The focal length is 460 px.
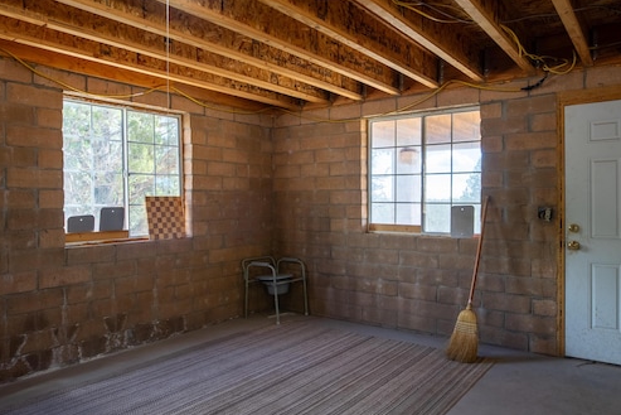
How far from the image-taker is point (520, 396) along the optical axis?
306cm

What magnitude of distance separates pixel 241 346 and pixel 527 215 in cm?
274

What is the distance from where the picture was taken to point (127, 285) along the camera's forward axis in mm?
4057

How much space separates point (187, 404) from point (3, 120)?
2.38m

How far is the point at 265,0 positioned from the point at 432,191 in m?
2.71

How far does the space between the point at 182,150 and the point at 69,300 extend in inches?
68.6

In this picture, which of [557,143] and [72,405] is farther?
[557,143]

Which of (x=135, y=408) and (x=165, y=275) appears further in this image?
(x=165, y=275)

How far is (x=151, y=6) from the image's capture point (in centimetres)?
271

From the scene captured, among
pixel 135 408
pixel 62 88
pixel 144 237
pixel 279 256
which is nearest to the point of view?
pixel 135 408

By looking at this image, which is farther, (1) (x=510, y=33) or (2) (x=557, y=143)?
(2) (x=557, y=143)

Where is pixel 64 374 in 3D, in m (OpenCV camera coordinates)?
(-1.85, 1.25, 3.48)

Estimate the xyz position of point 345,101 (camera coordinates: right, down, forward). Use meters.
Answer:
(0.38, -1.14, 4.90)

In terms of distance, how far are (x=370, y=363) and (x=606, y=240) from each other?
6.83 ft

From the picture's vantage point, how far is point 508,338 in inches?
158

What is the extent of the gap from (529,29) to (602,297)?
2.18 metres

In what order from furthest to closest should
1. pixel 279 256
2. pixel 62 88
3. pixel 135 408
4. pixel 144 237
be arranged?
pixel 279 256 → pixel 144 237 → pixel 62 88 → pixel 135 408

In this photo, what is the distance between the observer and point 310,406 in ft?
9.56

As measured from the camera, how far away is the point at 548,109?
3.79m

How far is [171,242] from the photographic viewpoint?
4431 millimetres

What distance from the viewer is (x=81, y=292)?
3.73 meters

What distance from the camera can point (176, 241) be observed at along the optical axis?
448cm

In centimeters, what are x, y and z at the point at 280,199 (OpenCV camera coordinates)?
(-37, -9, 551)
